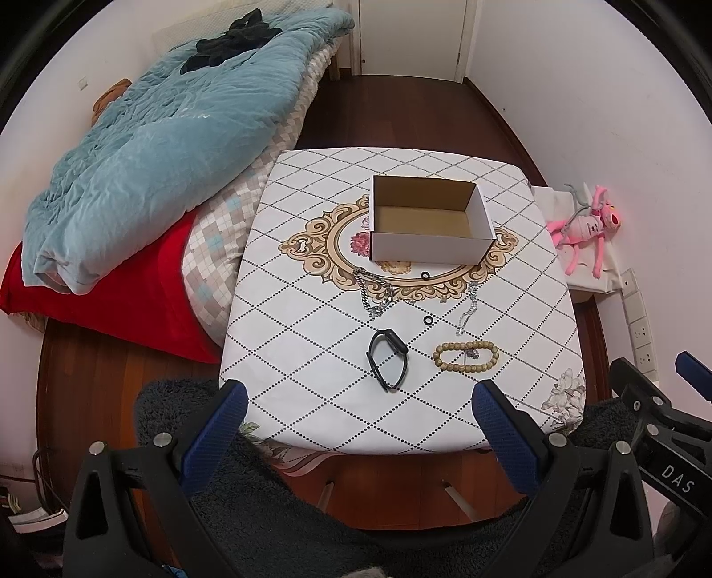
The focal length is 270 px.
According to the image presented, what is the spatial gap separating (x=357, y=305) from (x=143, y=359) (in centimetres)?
93.0

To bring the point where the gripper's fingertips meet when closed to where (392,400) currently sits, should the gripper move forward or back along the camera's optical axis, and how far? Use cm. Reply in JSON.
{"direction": "forward", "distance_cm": 19.4}

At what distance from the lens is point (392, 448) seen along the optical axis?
0.302 metres

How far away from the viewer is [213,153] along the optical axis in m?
0.370

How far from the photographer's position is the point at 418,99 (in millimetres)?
1428

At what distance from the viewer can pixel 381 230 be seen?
425 millimetres

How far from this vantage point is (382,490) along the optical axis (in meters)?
0.625

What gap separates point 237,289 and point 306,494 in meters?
0.610

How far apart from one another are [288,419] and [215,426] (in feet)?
0.869

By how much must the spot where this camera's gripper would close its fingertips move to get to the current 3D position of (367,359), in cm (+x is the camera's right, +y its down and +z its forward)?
(1.3, 3.9, 21.6)

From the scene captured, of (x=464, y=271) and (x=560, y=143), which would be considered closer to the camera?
(x=464, y=271)

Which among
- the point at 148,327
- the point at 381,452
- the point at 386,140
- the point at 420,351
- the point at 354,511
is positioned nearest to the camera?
the point at 381,452

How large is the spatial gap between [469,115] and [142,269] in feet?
6.124

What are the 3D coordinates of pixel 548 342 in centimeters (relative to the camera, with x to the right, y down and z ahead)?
(29.3, 6.3, 34.5)

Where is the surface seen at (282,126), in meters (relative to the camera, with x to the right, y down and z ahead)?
(-0.194, -0.454, 0.580)

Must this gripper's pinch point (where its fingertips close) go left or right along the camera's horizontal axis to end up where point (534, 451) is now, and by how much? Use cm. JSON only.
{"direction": "right", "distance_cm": 5.2}

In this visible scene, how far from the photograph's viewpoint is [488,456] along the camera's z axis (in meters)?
0.649

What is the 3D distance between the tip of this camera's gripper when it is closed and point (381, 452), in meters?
0.234

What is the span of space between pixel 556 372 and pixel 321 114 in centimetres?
166.8

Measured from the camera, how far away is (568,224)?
695mm

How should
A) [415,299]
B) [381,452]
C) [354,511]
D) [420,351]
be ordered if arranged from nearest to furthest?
[381,452] < [420,351] < [415,299] < [354,511]

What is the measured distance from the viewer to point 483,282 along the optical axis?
1.273 feet

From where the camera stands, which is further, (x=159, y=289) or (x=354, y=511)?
(x=354, y=511)

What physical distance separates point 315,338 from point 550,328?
362 mm

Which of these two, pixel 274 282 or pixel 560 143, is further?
pixel 560 143

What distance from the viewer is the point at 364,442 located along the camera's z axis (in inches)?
11.98

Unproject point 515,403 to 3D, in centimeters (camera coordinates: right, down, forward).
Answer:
(21.7, 14.1, 31.3)
